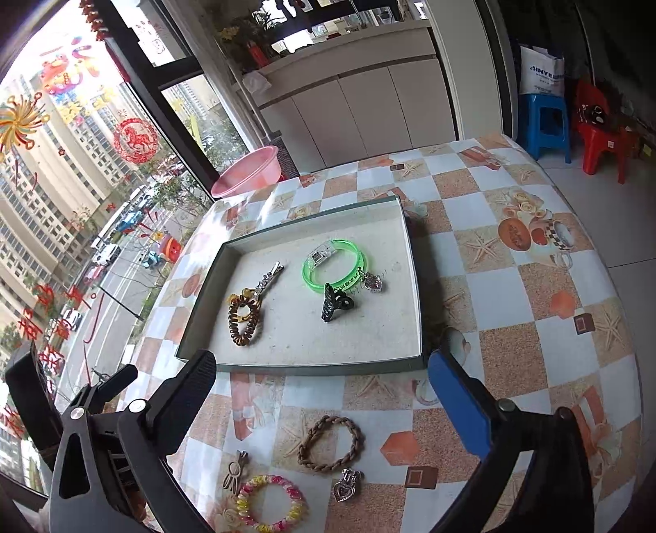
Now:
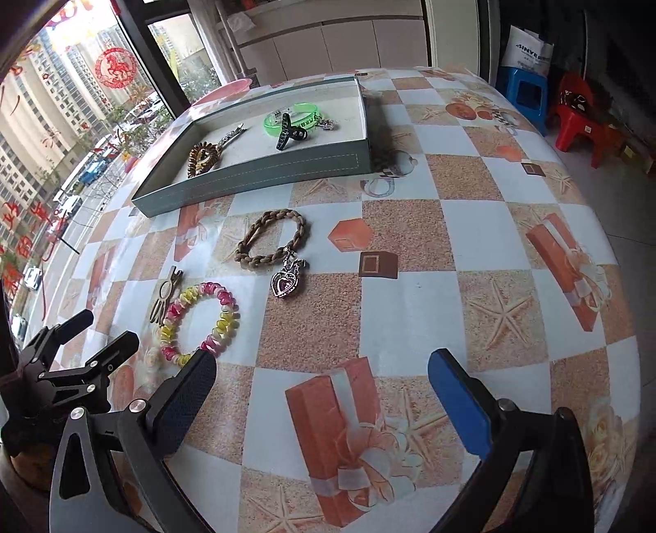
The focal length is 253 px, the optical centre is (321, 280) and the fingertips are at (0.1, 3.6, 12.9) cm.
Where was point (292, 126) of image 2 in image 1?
[336, 291]
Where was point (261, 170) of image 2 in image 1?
[312, 366]
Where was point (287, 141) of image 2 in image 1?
[332, 313]
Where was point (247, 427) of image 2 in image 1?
out of view
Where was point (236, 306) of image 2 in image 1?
[304, 499]
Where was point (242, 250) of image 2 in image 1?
[304, 454]
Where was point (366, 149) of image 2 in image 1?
[420, 360]
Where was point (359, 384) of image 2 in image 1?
out of view
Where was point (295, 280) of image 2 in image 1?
[352, 489]
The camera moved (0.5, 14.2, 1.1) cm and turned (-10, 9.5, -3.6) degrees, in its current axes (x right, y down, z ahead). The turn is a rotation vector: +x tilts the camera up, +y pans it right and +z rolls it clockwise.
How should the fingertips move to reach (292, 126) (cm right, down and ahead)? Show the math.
In image 1: (336, 291)
Lens distortion: too large to triangulate
Depth ≈ 25.6 cm
Right of the camera ≈ -3.4 cm
Down from the camera ≈ -18.1 cm
From the fingertips = (right, down, depth) − fingertips = (-3.4, -18.1, 25.6) − (0.1, 3.6, 12.9) = (-3.5, -21.7, 12.7) cm
Would the fingertips close on that exact spot? no
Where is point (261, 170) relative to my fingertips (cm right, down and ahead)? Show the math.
In image 1: (312, 366)
Lens distortion: too large to triangulate
Depth ≈ 21.1 cm
Right of the camera ≈ -5.5 cm
Down from the camera ≈ -10.0 cm
From the fingertips = (right, down, depth) − fingertips = (-5.5, -10.0, 21.1) − (0.1, 3.6, 12.9) = (-5.6, -13.6, 8.2) cm
Would the fingertips close on that exact spot? no
